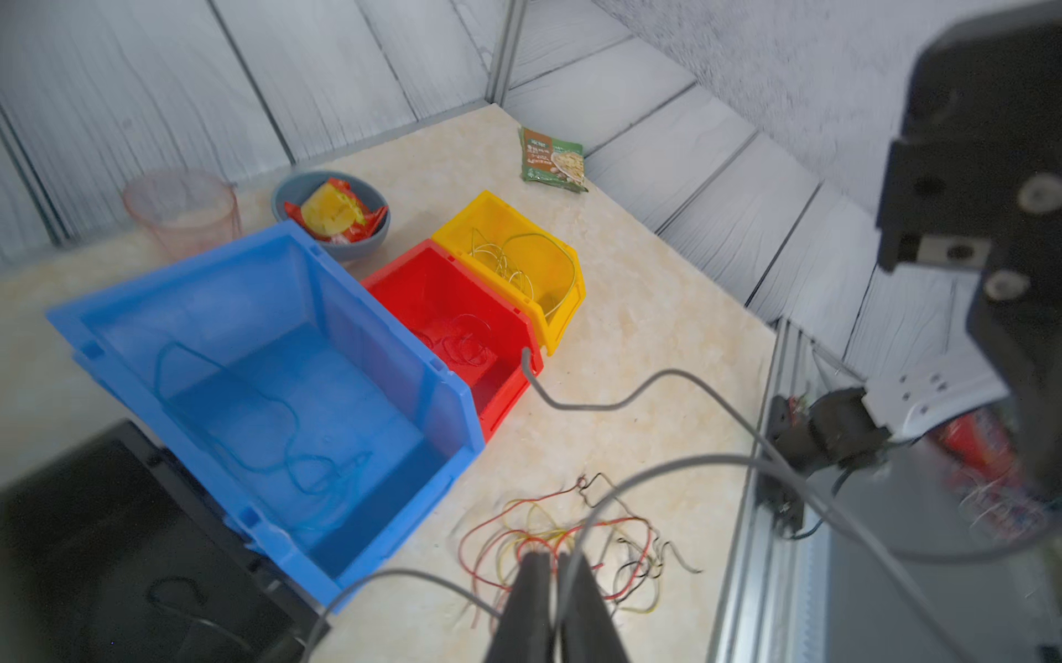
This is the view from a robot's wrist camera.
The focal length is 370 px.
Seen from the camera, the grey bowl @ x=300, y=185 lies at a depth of 420 mm.
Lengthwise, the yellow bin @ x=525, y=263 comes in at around 181 mm.
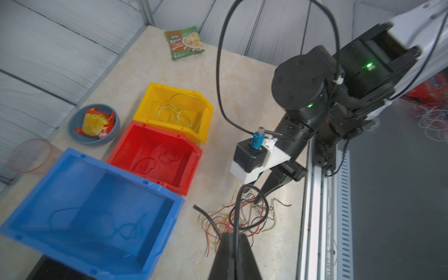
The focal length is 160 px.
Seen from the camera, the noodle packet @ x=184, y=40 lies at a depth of 601 mm.
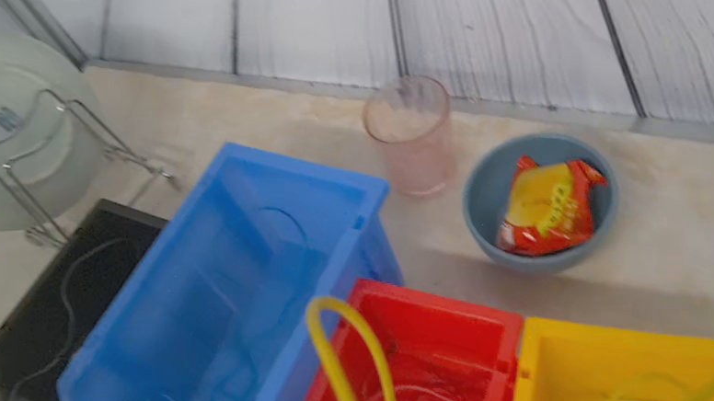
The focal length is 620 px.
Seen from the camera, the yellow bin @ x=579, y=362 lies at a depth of 380 mm.
